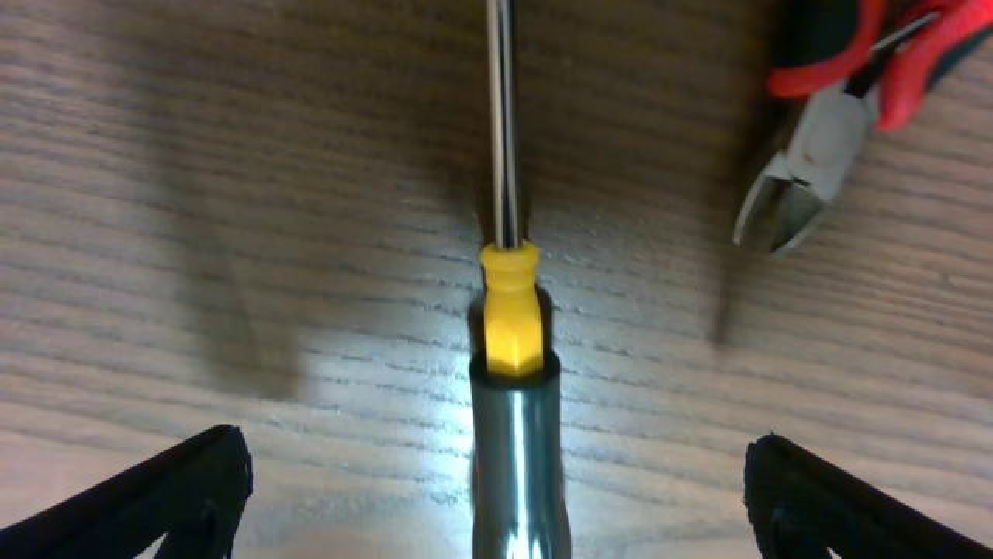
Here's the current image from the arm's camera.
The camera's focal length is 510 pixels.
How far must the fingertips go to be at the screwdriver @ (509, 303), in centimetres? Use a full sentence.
The distance separating the screwdriver @ (509, 303) from the fingertips is 3.0 cm.
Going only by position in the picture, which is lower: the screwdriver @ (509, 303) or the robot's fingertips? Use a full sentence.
The robot's fingertips are lower in the picture.
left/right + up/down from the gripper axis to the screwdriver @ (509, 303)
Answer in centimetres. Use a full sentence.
The alignment correction needed for the screwdriver @ (509, 303) in the gripper frame is 0.3 cm to the right and 2.8 cm up.
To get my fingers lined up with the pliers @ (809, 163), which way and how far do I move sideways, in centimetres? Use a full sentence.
For the fingers to line up with the pliers @ (809, 163), the hand should shift 5.4 cm to the right.
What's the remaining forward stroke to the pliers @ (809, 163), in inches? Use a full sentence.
The fingertips would come level with the pliers @ (809, 163) after a forward move of 0.6 in.
